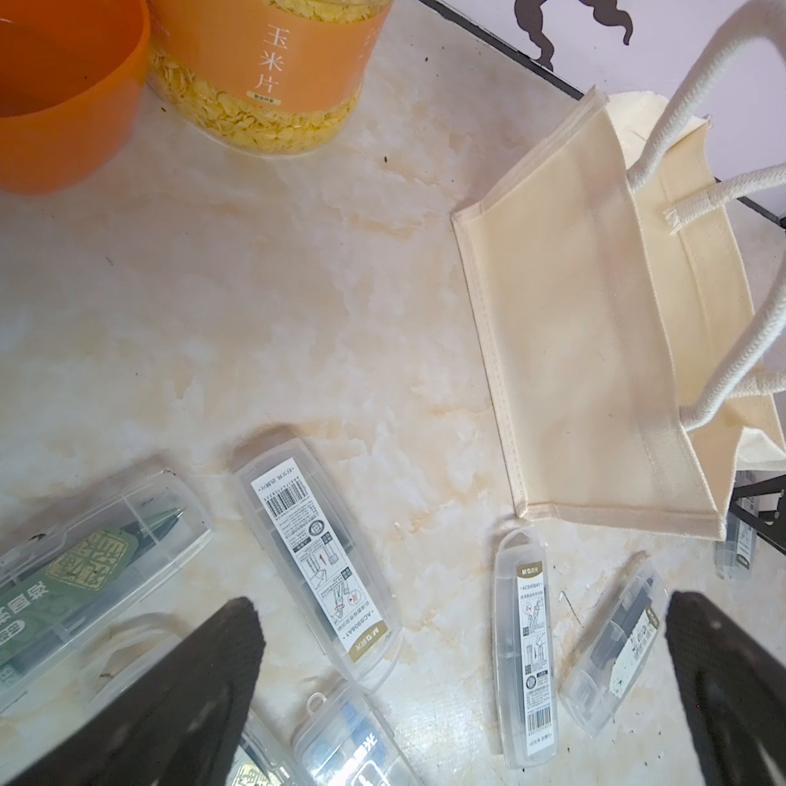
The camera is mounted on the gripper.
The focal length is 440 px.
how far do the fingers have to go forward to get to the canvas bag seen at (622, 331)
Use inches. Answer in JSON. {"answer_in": 6.5}
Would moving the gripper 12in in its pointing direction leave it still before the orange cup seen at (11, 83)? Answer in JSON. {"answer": false}
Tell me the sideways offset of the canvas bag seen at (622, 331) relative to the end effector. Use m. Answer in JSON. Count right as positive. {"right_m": 0.091}
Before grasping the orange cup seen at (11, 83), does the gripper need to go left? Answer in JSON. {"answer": true}
